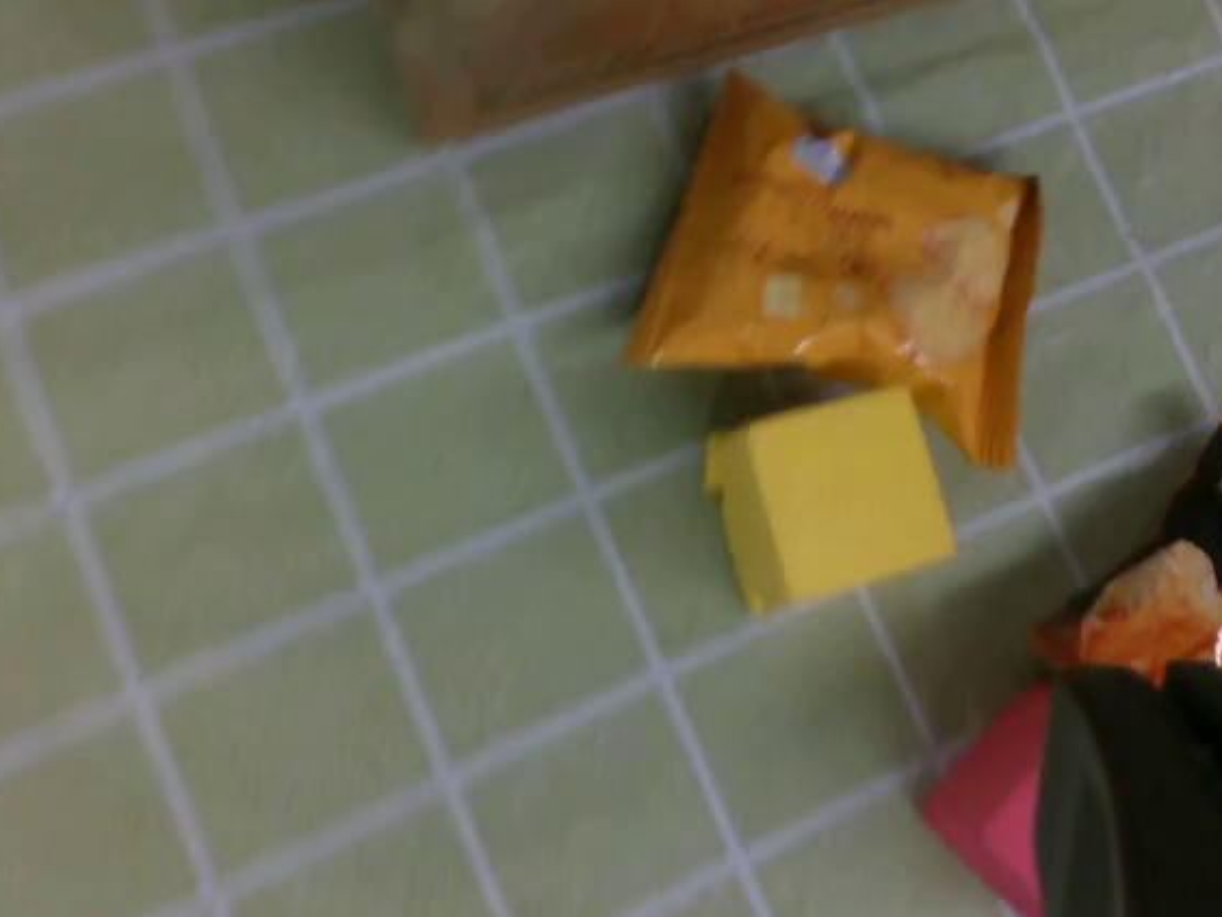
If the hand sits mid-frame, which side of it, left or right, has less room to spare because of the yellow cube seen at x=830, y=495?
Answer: right
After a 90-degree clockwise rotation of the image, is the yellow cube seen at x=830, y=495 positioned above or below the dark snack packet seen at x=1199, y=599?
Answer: above
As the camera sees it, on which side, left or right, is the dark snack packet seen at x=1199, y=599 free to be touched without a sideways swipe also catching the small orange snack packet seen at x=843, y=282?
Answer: right
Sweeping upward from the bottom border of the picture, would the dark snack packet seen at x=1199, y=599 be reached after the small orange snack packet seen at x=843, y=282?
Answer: no
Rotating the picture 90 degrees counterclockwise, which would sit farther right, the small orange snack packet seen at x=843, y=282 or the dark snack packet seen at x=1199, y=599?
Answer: the dark snack packet
